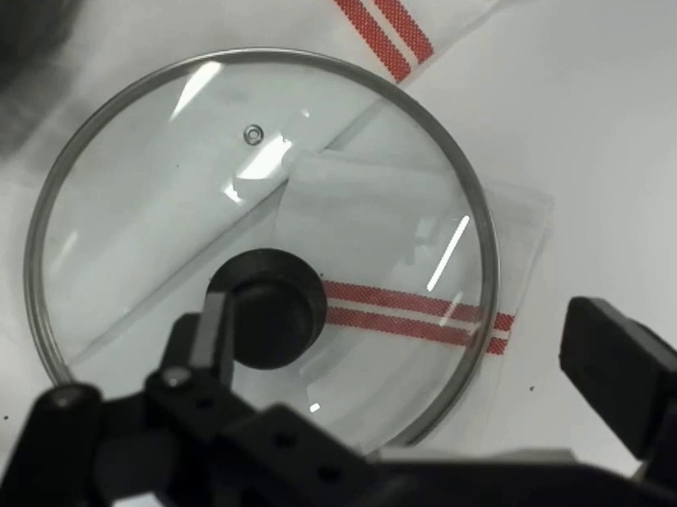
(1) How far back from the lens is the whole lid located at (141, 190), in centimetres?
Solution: 30.6
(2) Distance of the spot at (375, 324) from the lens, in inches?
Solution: 13.4
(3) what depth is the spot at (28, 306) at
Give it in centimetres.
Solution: 30.5
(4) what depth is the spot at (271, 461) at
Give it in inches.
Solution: 3.4
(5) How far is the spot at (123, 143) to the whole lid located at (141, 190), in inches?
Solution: 1.0
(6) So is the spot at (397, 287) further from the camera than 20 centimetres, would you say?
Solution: Yes.
